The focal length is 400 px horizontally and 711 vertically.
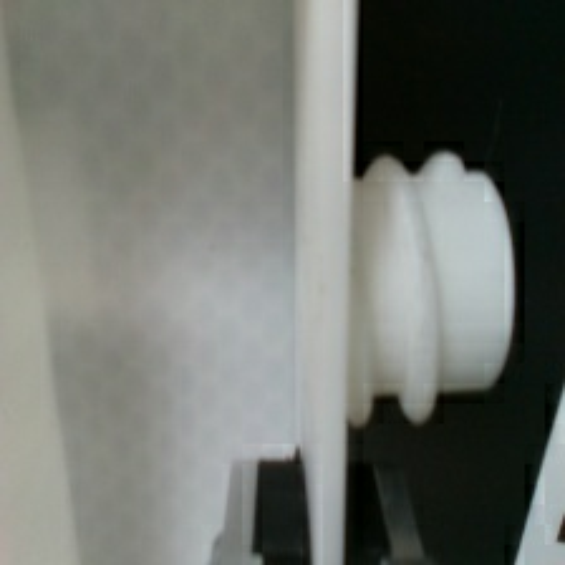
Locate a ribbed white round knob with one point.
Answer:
[430, 278]

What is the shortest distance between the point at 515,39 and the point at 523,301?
39 millimetres

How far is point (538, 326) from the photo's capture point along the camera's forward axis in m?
0.108

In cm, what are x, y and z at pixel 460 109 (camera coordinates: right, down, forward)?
(4.1, -2.2, 9.5)

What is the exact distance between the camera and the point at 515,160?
98 millimetres

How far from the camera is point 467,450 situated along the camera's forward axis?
113mm

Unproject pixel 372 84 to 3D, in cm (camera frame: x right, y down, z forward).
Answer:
(2.0, -2.6, 9.4)

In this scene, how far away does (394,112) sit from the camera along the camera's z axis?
9.5 cm

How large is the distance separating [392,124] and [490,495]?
7.0 centimetres

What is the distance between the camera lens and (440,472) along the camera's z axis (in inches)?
4.49

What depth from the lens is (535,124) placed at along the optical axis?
3.79 inches

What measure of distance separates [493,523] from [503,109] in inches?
2.71

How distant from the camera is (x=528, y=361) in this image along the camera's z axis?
11.0cm

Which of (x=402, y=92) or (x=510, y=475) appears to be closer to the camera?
(x=402, y=92)

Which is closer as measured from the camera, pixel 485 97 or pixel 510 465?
pixel 485 97

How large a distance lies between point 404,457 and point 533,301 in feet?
0.136

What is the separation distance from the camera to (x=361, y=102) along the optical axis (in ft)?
0.310

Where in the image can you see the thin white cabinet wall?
[321,228]
